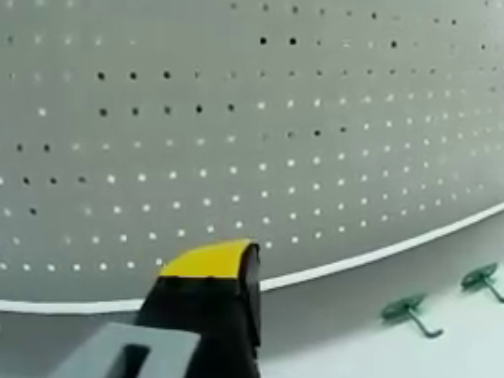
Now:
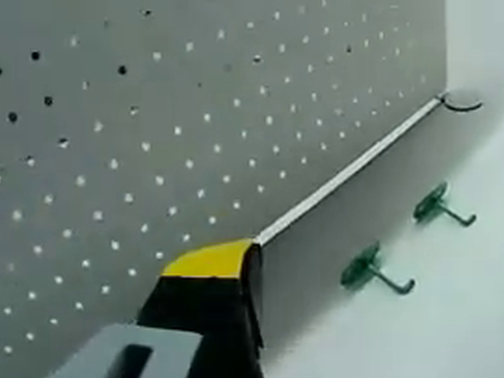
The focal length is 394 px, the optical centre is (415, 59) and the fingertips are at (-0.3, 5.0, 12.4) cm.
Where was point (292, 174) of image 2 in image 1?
[351, 231]
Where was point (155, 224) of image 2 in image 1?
[220, 229]
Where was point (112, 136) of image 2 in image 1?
[208, 153]
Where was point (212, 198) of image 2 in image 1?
[275, 227]
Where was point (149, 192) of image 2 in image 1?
[224, 204]
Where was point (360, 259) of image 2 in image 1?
[403, 302]
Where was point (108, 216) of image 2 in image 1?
[185, 209]
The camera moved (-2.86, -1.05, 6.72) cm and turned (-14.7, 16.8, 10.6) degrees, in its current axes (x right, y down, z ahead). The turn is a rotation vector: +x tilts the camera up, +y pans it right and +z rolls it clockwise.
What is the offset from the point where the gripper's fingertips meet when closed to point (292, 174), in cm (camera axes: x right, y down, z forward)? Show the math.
Same point in image 1: (351, 231)
Lens distortion: too large to triangulate
Depth ≈ 32.0 cm
Right of the camera ≈ -10.6 cm
Down from the camera ≈ 9.9 cm
From the fingertips = (right, down, depth) - fingertips = (-10.6, 9.9, 32.0) - (-0.3, 5.0, 12.4) = (-10.3, 4.9, 19.6) cm
Is that point where the fingertips would close? no
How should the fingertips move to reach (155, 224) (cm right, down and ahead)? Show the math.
Same point in image 1: (220, 229)
Lens distortion: too large to triangulate
Depth ≈ 20.6 cm
Right of the camera ≈ -17.6 cm
Down from the camera ≈ 11.1 cm
From the fingertips = (right, down, depth) - fingertips = (-17.6, 11.1, 20.6) - (-0.3, 5.0, 12.4) = (-17.3, 6.1, 8.2) cm
Is that point where the fingertips would close? no
